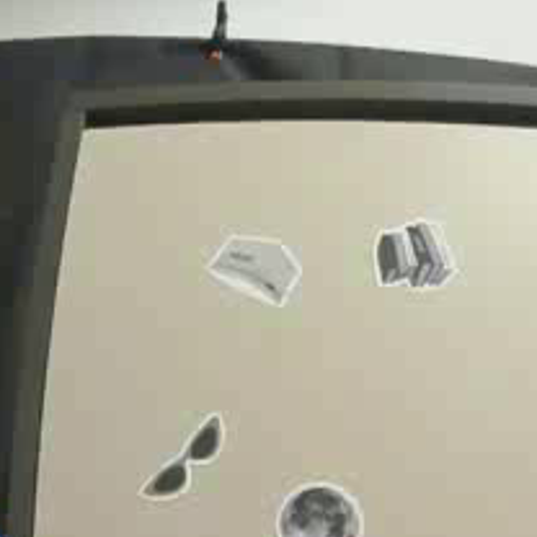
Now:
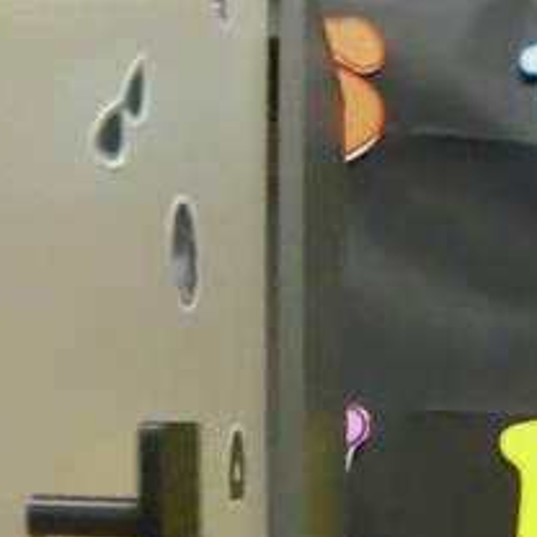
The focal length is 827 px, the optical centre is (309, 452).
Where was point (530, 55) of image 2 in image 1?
out of view
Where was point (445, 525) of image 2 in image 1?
out of view
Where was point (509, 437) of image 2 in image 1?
out of view
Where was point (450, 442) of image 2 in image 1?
out of view
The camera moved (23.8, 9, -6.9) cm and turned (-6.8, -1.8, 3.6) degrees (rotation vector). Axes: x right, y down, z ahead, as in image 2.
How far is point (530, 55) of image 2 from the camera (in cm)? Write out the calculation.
In image 1: out of view, so can't triangulate
Depth ≈ 100.9 cm
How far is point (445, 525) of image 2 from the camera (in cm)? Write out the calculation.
In image 1: out of view, so can't triangulate
Depth ≈ 101.8 cm
